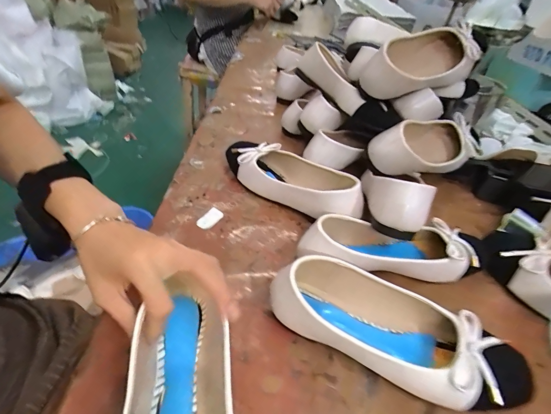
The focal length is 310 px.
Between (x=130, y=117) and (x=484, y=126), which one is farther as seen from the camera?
(x=130, y=117)

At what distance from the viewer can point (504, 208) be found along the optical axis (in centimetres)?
49.4

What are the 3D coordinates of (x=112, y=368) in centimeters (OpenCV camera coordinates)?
(-13.7, 13.6, 26.4)

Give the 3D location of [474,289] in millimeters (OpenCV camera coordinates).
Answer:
(239, 99, 377)

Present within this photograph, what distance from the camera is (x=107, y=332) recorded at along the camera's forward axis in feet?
0.924

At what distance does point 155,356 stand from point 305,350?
13.4 centimetres

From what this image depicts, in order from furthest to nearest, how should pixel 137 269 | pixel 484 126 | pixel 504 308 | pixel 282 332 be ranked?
pixel 484 126, pixel 504 308, pixel 282 332, pixel 137 269

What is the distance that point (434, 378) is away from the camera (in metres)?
0.256

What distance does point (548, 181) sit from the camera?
514 mm

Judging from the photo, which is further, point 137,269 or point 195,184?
point 195,184

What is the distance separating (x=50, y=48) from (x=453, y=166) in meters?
2.392

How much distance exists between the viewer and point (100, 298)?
0.263 metres

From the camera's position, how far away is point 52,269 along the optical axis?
3.538 feet

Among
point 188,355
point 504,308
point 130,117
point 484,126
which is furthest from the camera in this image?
point 130,117

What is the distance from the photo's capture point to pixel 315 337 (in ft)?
0.936

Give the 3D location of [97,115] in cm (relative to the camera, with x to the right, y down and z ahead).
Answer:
(-117.7, -60.5, 208.1)

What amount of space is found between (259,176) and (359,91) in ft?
0.664

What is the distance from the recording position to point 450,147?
57.3 cm

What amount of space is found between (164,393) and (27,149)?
0.888ft

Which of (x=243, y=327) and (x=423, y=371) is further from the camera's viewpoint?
(x=243, y=327)

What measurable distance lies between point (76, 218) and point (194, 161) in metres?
0.254

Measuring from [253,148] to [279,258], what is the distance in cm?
18.9

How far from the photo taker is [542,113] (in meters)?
0.707
